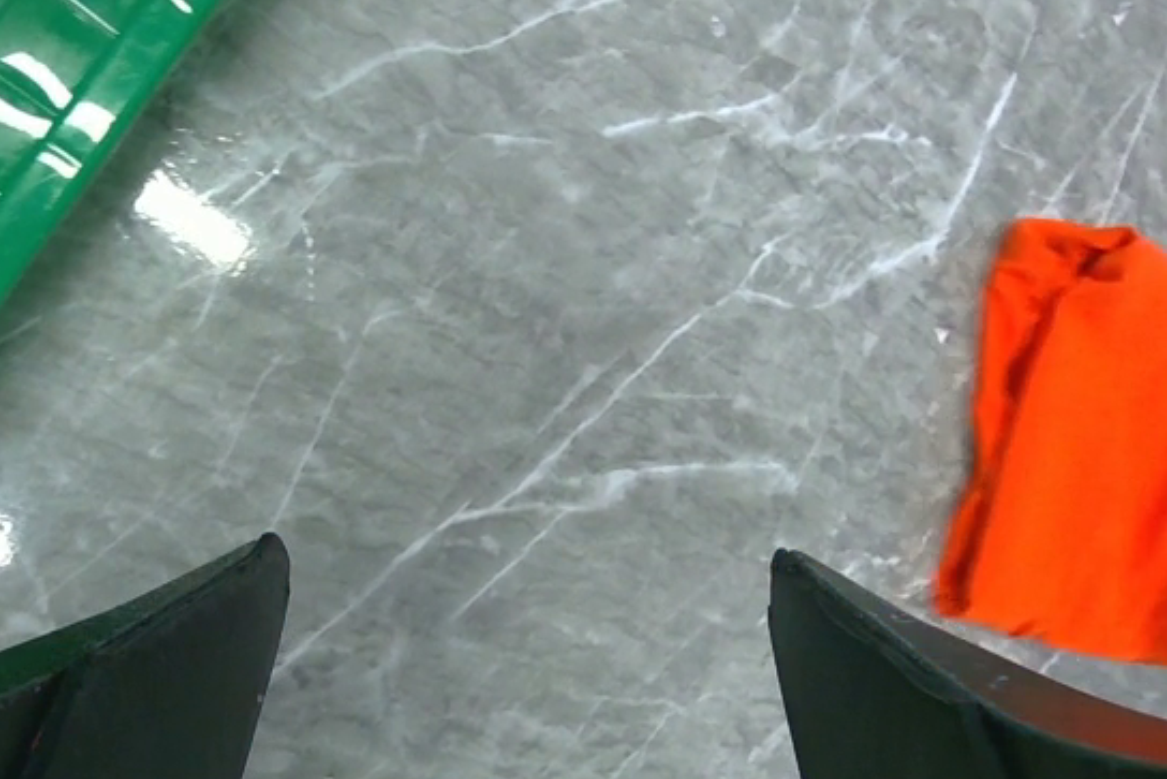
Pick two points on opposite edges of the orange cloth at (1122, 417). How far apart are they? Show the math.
True size ≈ 21.8 cm
Edge pixels: (1089, 650), (1148, 240)
Apparent size = √((1148 - 1089)² + (650 - 240)²) = 414 px
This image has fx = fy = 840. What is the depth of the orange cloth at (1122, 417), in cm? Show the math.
Depth = focal length × true size / apparent size = 840 × 21.8 / 414 = 44.2 cm
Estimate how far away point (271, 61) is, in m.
0.254
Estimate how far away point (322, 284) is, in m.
0.269
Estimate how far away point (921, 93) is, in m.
0.370
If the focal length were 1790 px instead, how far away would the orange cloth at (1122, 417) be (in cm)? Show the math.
Depth = focal length × true size / apparent size = 1790 × 21.8 / 414 = 94.3 cm
